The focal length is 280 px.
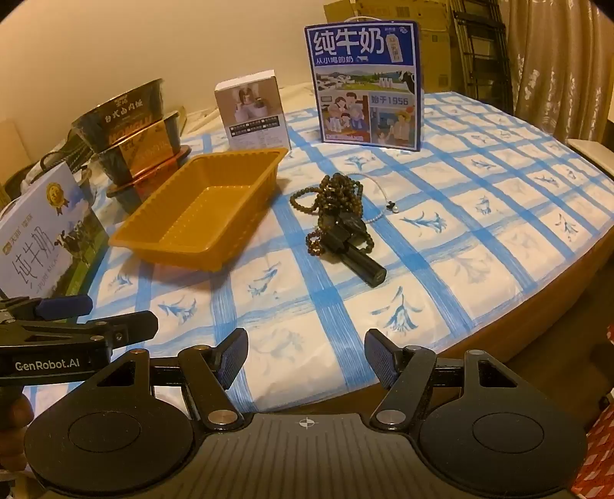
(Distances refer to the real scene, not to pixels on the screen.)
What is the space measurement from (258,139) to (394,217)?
1.204ft

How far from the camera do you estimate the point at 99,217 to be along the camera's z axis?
1.887ft

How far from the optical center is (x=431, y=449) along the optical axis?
0.139ft

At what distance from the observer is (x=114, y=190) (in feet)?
1.533

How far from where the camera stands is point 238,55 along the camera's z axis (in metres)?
1.041

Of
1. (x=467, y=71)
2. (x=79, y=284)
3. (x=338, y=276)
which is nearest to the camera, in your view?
(x=338, y=276)

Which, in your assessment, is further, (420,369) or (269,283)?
(269,283)

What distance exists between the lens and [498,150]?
0.507 meters

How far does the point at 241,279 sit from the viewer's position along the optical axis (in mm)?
347

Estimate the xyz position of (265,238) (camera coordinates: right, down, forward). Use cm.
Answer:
(-5.7, -3.8, 39.6)

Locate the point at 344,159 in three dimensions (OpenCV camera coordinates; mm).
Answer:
(76, -206, 533)

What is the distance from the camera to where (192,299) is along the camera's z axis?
0.338m

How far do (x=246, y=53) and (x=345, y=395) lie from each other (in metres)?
1.400

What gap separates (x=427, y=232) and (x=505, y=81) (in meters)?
1.822

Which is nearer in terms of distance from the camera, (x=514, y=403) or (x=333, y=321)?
(x=514, y=403)

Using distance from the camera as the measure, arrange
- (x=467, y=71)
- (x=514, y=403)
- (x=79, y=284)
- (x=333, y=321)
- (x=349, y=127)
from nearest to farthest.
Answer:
(x=514, y=403) < (x=333, y=321) < (x=79, y=284) < (x=349, y=127) < (x=467, y=71)

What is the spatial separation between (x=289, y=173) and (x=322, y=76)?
8.99 inches

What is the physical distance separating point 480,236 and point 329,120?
1.351 ft

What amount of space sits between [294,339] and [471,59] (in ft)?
5.720

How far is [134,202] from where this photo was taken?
497mm

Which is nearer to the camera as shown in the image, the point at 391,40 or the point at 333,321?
the point at 333,321

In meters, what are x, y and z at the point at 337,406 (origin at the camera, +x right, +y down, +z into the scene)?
(0.029, 0.131, 0.244)

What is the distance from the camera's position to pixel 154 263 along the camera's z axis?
39.8 cm
